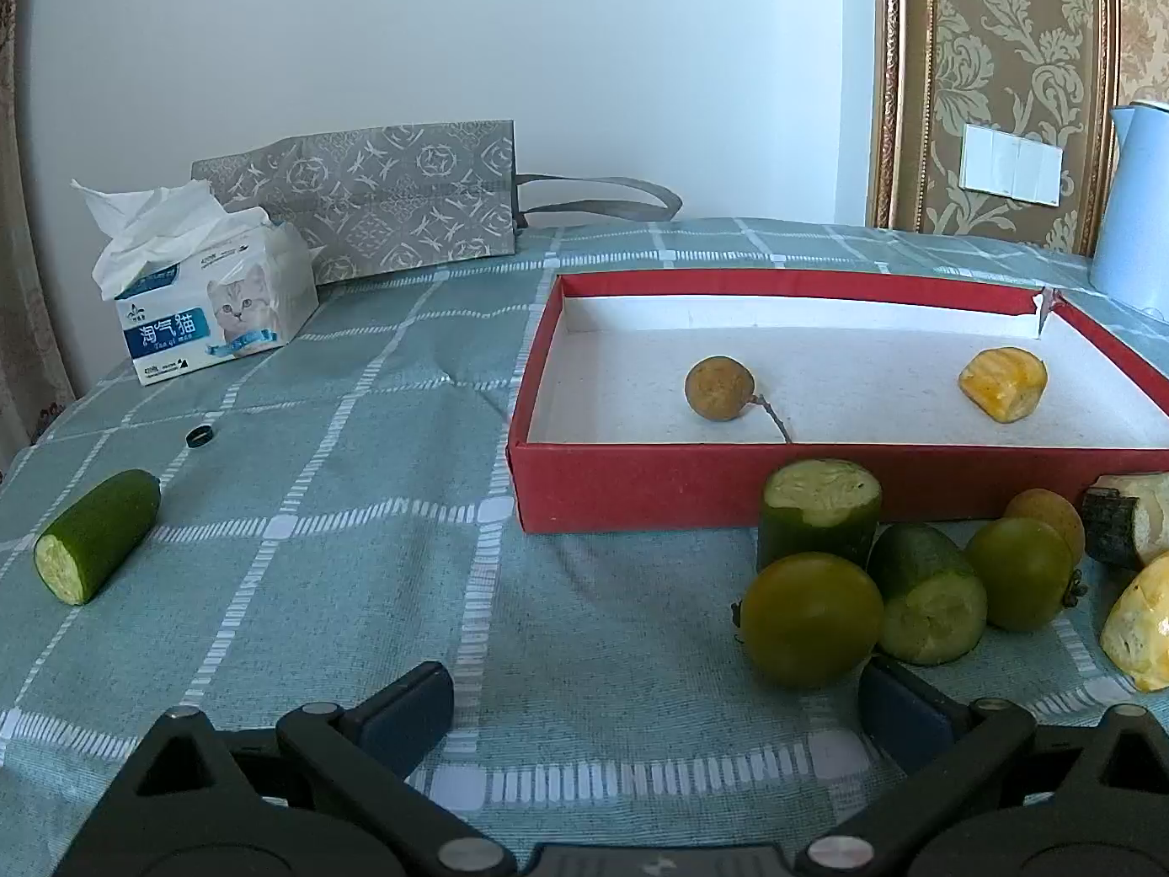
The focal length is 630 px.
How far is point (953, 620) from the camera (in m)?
0.150
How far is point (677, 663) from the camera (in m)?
0.162
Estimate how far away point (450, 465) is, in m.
0.237
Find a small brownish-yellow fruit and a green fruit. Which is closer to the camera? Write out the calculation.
Small brownish-yellow fruit: pixel (717, 384), depth ≈ 24.2 cm
Green fruit: pixel (811, 617), depth ≈ 14.0 cm
Compare the depths: 14.0 < 24.2
Closer: green fruit
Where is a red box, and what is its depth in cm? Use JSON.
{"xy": [595, 483], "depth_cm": 18.9}
